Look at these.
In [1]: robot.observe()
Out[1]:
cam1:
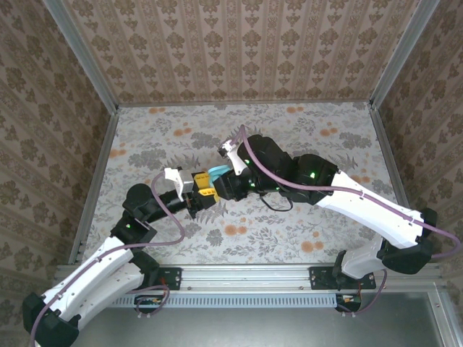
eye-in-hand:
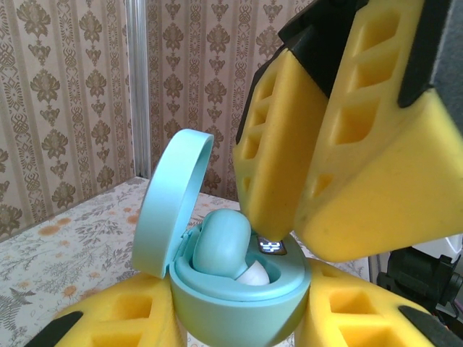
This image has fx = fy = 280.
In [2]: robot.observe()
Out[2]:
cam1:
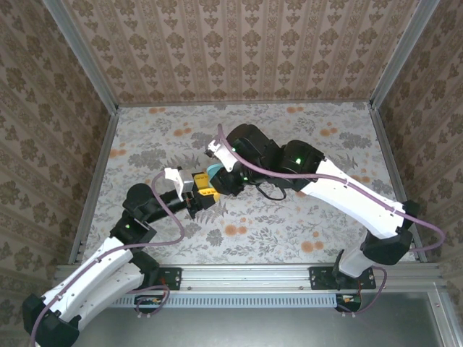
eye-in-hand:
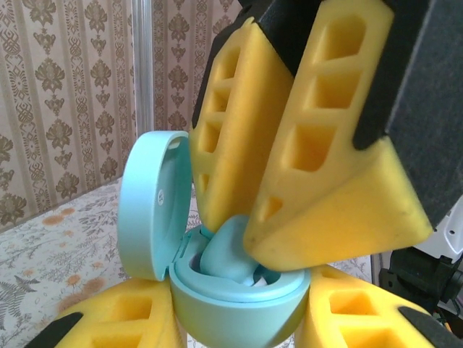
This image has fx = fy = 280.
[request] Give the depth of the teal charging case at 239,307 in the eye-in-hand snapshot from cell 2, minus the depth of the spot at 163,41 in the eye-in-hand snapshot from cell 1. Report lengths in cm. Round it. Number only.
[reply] -75
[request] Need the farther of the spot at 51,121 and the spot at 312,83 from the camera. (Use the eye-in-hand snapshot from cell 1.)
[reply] spot at 51,121
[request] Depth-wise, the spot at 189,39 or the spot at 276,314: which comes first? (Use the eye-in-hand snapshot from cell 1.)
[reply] spot at 276,314
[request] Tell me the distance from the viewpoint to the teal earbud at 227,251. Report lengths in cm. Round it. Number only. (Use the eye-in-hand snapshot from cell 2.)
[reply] 7
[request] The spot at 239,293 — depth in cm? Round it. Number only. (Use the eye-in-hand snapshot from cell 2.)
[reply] 7
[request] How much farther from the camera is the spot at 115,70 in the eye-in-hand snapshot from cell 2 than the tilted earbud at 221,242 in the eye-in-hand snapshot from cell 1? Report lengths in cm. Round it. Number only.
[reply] 71
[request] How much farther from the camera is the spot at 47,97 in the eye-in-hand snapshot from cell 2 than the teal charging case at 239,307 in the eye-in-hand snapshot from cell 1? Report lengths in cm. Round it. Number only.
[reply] 56
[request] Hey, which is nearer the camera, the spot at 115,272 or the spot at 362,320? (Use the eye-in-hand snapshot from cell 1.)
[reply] spot at 362,320
